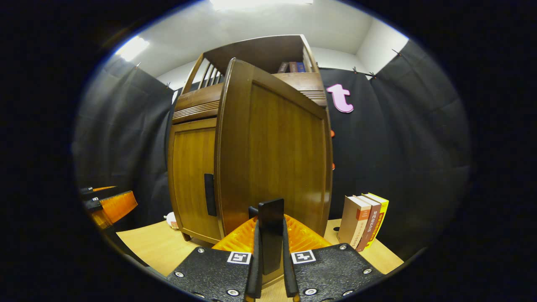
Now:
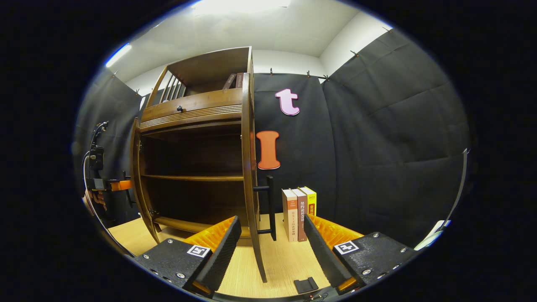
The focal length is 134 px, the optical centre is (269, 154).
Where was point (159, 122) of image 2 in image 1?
[199, 110]
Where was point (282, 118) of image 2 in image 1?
[336, 116]
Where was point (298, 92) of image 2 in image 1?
[349, 89]
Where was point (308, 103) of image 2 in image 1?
[360, 101]
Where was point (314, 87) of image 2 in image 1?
[364, 84]
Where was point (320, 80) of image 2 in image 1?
[368, 77]
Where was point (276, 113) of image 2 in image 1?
[330, 110]
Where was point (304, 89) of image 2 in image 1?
[354, 86]
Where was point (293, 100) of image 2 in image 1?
[345, 96]
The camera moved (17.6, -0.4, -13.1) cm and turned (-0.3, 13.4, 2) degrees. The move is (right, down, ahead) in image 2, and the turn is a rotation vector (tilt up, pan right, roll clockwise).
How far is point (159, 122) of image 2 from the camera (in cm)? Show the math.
In image 1: (199, 110)
Lens distortion: too large to triangulate
Depth ≈ 46.5 cm
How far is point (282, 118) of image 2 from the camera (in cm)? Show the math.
In image 1: (336, 116)
Lens distortion: too large to triangulate
Depth ≈ 113.7 cm
